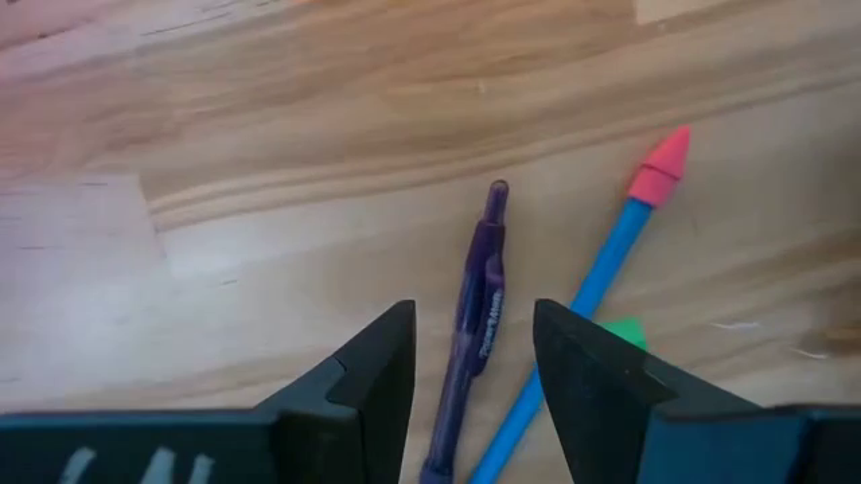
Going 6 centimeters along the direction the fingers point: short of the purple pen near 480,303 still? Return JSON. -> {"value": false}
